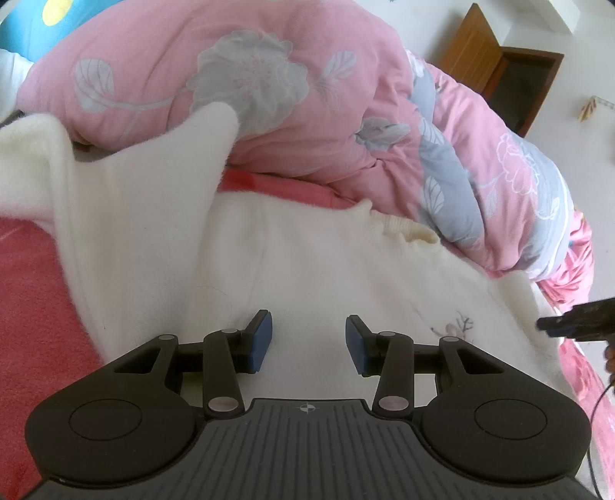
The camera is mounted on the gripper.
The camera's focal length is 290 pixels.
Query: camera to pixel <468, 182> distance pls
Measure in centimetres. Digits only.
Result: 38.4
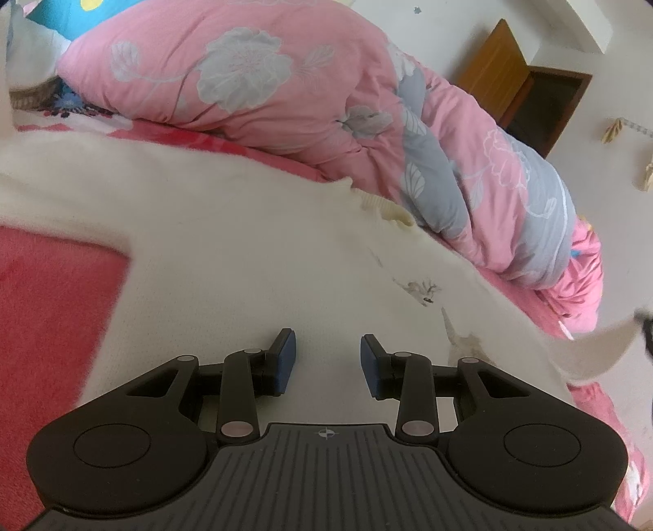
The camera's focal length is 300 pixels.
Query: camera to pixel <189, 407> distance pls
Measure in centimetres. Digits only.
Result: 7.4
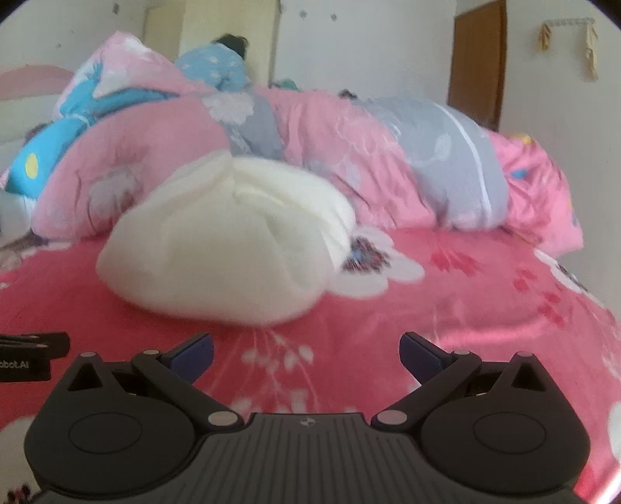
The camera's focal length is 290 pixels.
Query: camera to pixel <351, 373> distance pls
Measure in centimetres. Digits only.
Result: 24.2
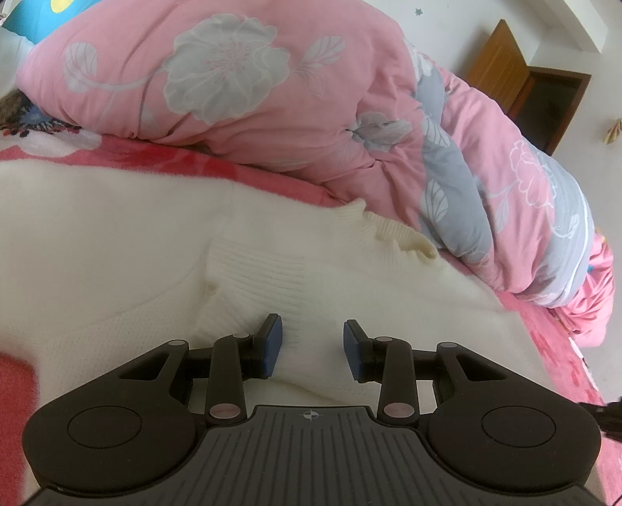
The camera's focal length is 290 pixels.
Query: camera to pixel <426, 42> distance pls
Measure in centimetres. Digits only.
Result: 171.8
